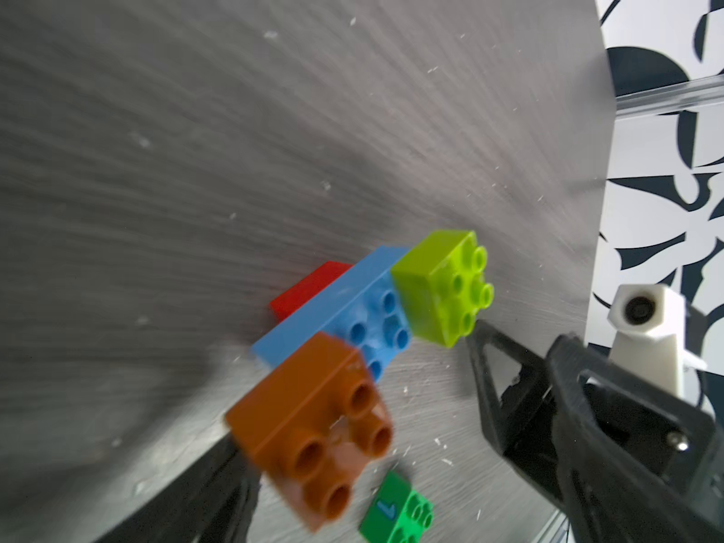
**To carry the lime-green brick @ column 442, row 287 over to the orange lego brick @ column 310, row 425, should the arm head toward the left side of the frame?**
yes

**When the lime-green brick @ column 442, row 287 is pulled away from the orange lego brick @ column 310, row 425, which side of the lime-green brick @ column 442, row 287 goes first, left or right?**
right

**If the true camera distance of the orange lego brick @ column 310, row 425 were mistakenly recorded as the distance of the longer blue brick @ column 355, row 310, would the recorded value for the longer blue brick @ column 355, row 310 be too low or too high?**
too low

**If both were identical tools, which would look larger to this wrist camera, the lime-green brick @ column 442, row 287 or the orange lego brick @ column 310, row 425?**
the orange lego brick

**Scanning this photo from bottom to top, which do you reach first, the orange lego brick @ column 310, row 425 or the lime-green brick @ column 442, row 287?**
the orange lego brick

